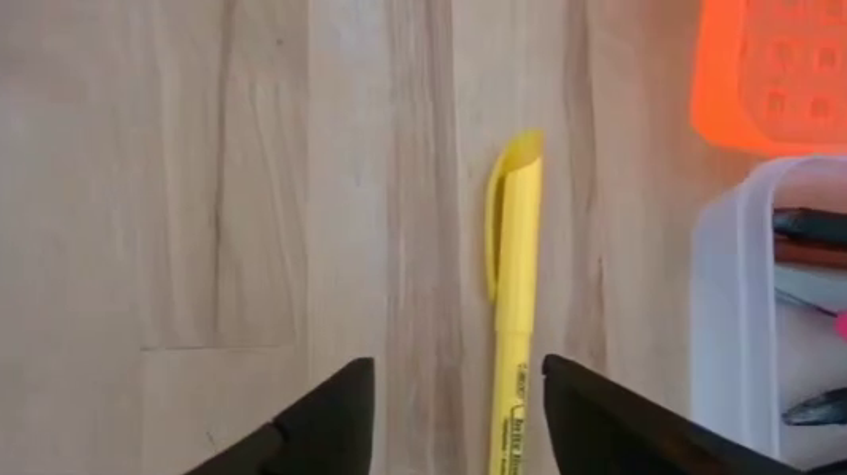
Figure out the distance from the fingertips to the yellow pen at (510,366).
The straight-line distance between the gripper tips and the yellow pen at (510,366) is 4.0 cm.
